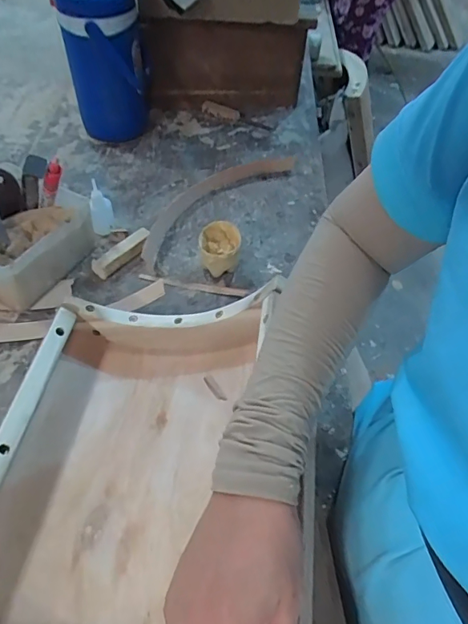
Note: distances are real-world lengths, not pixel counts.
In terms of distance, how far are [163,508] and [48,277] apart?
13.41 inches

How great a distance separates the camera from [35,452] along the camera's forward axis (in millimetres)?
469

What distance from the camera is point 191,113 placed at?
3.074ft

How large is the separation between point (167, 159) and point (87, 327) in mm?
409

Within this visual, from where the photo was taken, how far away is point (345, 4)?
1.644 m

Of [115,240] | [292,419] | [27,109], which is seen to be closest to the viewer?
[292,419]

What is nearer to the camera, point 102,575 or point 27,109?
point 102,575

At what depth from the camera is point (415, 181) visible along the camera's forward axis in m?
0.289

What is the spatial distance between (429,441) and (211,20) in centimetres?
77.7

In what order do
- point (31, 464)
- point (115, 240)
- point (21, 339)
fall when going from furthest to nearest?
point (115, 240)
point (21, 339)
point (31, 464)

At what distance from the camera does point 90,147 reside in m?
0.834

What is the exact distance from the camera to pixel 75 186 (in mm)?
757

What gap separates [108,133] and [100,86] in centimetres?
9.3

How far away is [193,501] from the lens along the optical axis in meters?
0.415

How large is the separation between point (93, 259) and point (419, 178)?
0.471 m

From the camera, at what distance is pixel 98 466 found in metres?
0.465

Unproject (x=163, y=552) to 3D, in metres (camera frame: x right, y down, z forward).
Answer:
(-0.060, 0.204, 0.396)

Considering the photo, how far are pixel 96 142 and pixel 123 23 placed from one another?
8.06 inches

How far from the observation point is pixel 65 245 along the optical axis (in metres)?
0.598

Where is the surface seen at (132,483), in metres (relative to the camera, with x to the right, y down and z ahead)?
(-0.098, 0.165, 0.447)

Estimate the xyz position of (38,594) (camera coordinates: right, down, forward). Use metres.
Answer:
(-0.163, 0.236, 0.389)

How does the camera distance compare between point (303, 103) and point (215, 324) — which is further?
point (303, 103)

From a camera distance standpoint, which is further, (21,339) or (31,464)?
(21,339)
